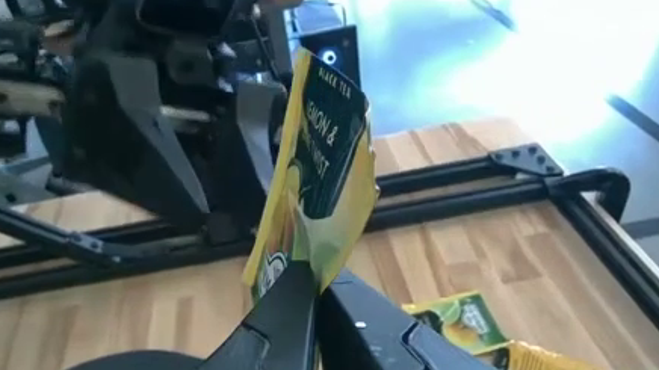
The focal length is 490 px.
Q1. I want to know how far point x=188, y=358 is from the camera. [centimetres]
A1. 44.6cm.

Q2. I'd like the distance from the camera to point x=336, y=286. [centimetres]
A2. 9.1cm.

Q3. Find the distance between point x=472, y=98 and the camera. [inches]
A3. 96.4in.

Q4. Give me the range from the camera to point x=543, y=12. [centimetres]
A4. 316.7cm.

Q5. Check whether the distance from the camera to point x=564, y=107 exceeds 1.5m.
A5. Yes.

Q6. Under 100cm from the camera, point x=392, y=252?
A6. Yes.

